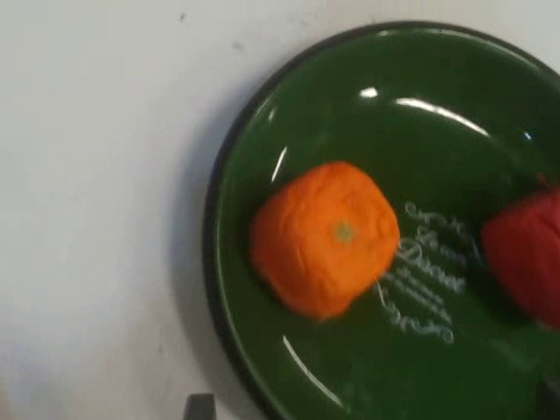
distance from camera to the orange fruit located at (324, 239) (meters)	0.300
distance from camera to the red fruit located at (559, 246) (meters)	0.313
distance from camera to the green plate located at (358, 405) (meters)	0.334
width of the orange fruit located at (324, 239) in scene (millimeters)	64
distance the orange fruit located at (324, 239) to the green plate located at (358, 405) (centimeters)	8.4
